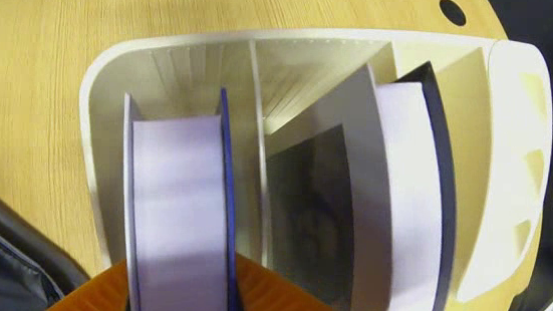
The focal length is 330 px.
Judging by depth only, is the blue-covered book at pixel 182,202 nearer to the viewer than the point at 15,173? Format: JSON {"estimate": true}
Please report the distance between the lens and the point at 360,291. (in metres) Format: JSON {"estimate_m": 0.123}
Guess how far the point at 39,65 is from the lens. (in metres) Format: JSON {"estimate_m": 0.280}
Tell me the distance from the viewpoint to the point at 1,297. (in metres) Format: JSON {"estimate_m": 0.225}
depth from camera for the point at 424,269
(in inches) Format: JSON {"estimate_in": 4.2}
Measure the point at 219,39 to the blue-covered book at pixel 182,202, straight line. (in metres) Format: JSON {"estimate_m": 0.085}
